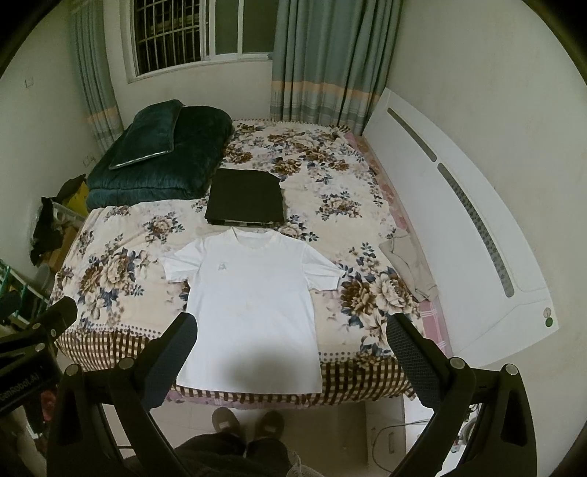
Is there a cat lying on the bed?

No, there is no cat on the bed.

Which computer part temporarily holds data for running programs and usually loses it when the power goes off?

RAM

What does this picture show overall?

A high view of a bed with a floral cover, a white short-sleeved shirt laid flat on it, and black gripper parts at the lower edges.

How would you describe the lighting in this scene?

Bright and fairly even

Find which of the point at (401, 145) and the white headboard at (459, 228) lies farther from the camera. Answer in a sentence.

Comparing how far the point at (401, 145) and the white headboard at (459, 228) are from the camera, the farther is the point at (401, 145).

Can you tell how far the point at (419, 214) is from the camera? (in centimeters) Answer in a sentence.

From the look of it, the point at (419, 214) is 101.7 cm from the camera.

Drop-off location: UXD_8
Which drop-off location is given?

UXD_8

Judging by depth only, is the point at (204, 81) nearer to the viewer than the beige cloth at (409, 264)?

No

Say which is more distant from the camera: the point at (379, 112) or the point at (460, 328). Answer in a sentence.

Of the point at (379, 112) and the point at (460, 328), the one farther from the camera is the point at (379, 112).

